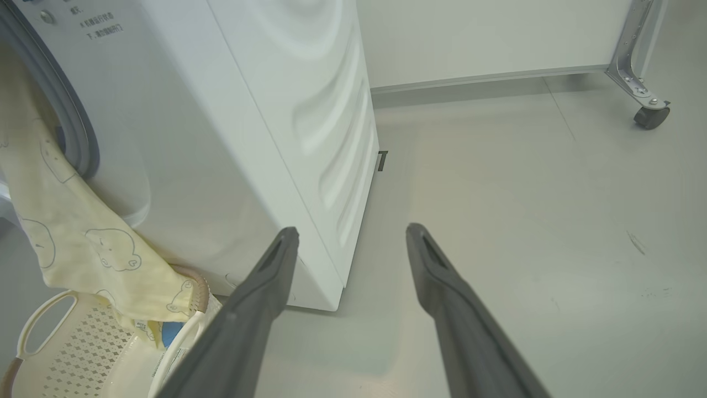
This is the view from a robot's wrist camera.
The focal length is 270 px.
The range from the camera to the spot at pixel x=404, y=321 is 42cm.
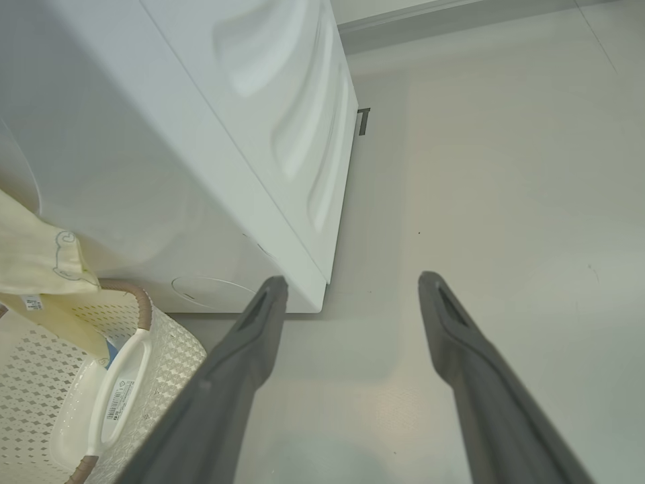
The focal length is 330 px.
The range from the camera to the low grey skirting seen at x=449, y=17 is 69cm.
